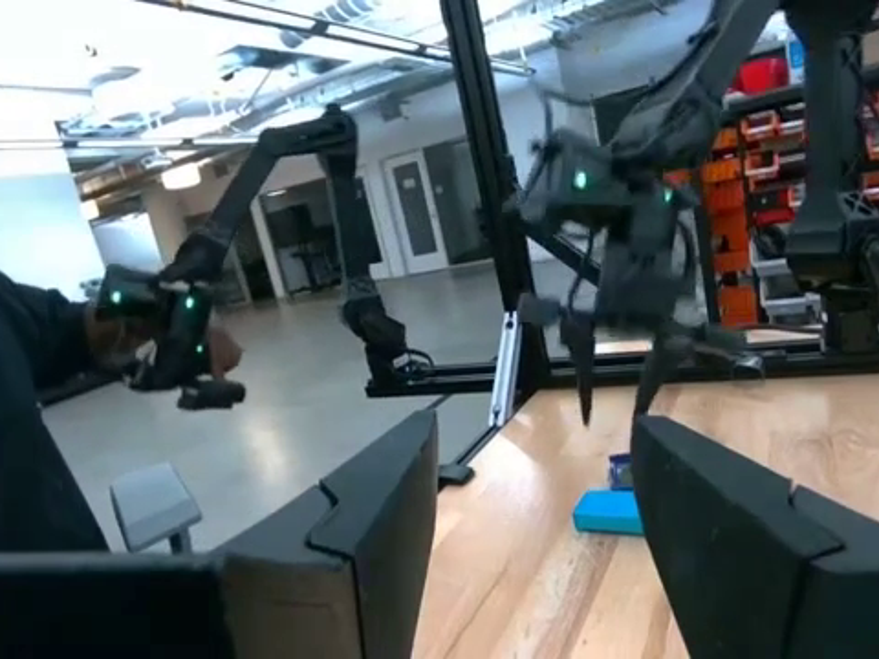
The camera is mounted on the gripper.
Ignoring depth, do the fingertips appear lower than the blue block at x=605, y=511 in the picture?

No.

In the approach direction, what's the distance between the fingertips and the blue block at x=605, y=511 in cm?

That'd be 26.3 cm.

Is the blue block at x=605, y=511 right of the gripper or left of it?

Right.

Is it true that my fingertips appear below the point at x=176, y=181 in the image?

Yes.

